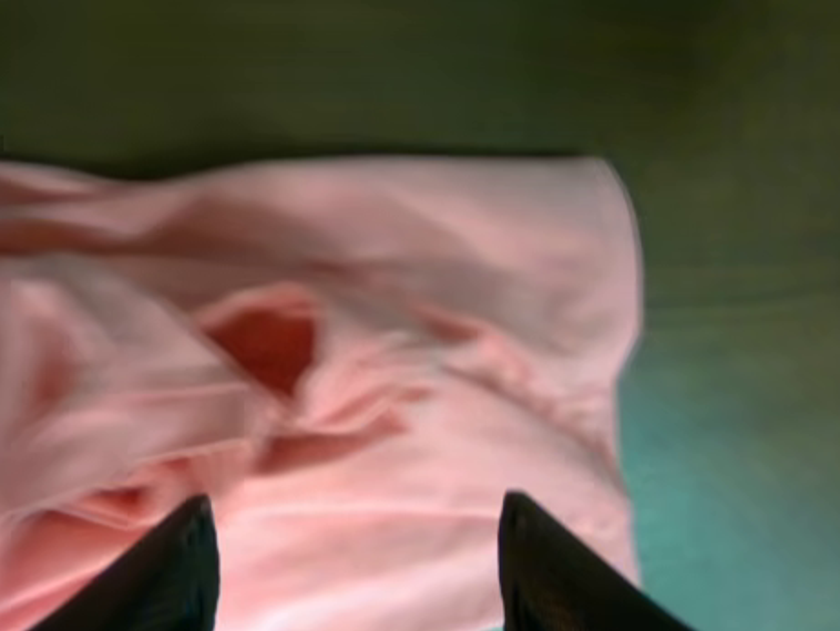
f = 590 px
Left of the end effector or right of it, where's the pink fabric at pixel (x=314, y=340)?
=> Left
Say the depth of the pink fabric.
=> 18.5 centimetres
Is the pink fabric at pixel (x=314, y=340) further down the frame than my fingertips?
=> No
